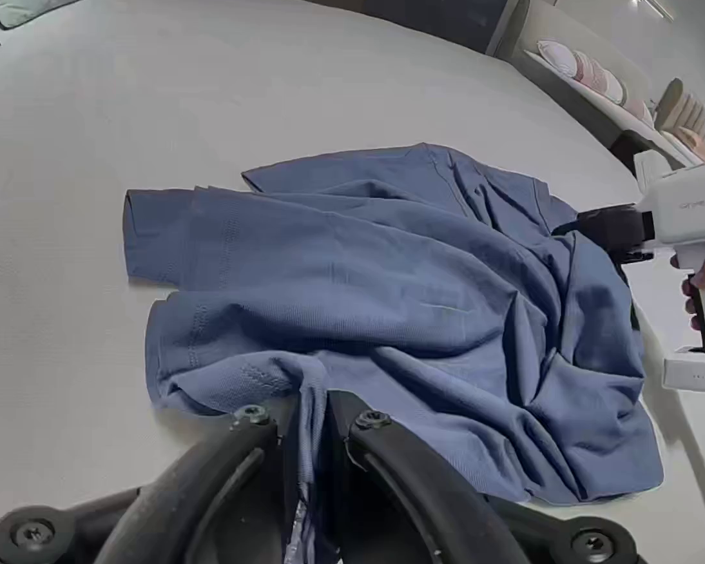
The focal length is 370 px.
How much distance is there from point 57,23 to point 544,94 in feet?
4.414

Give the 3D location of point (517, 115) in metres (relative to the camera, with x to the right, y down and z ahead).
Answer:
(0.350, -0.334, 0.660)

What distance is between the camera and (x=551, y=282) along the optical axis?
247 mm

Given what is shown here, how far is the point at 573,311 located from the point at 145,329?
275 mm

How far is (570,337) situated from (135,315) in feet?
0.909

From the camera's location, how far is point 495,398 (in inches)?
6.96

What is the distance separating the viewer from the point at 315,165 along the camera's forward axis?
0.304 metres

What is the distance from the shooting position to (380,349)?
182mm

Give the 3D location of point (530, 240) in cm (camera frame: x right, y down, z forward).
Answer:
(16.8, -3.6, 31.9)

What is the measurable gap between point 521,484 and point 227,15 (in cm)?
88.7

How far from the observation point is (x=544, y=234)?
0.339 metres

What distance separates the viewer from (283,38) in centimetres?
56.6

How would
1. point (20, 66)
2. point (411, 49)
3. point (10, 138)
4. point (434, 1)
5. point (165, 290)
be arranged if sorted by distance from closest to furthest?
point (165, 290) → point (10, 138) → point (20, 66) → point (411, 49) → point (434, 1)

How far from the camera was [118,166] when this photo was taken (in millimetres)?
243

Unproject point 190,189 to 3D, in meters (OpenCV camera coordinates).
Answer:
(-0.122, -0.068, 0.252)

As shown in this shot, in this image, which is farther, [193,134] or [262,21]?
[262,21]

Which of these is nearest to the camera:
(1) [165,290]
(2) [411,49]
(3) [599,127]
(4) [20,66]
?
(1) [165,290]

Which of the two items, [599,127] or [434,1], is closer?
[599,127]

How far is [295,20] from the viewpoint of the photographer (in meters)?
0.705

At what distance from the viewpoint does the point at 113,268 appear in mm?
191

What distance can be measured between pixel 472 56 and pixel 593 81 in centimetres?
202.0

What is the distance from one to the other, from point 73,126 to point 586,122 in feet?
7.806

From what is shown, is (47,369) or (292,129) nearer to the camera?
(47,369)
